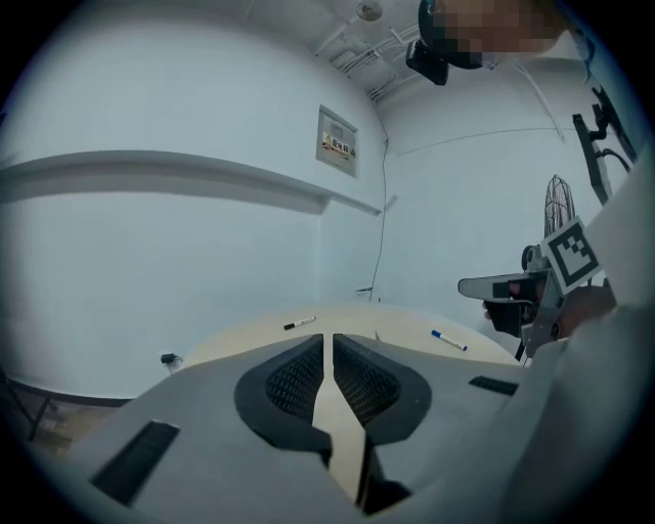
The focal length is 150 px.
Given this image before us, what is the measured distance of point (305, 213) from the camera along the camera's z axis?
117.2cm

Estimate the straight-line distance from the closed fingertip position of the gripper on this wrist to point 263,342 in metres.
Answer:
0.46

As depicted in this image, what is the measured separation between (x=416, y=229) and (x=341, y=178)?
91.9 cm

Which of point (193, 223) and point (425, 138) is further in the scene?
point (425, 138)

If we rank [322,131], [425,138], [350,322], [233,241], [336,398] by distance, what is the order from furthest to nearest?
[425,138]
[322,131]
[233,241]
[350,322]
[336,398]

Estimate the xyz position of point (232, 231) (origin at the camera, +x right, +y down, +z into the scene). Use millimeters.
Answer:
(-580, -164, 830)

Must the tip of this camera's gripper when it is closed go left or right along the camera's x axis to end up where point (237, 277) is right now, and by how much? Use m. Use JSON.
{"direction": "left", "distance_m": 0.574}

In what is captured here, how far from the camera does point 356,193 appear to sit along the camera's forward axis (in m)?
1.32

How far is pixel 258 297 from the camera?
37.96 inches

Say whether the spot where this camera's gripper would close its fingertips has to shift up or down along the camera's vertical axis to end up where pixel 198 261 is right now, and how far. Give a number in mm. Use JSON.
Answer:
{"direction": "up", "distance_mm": 40}

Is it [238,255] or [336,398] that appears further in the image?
[238,255]

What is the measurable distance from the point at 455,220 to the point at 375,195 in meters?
0.83

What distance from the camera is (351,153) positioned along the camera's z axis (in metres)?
1.32

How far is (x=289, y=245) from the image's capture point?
1.10 metres

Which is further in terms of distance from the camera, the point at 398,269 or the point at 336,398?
the point at 398,269

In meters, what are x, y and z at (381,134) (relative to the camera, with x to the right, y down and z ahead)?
(0.663, -1.614, 1.626)

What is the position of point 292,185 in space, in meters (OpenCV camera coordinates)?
(-0.266, -0.520, 1.017)

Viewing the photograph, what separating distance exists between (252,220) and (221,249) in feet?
0.85

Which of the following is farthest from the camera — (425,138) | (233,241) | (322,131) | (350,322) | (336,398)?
(425,138)

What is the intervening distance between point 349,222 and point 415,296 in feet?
3.33

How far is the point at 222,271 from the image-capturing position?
80.5cm

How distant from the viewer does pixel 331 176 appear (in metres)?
1.11

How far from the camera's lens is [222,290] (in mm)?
807

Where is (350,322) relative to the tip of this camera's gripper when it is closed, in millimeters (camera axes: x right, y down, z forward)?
(82, 226, 534)

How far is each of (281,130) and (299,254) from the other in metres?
0.88

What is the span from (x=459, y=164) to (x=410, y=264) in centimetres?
112.9

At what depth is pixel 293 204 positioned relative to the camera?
3.587ft
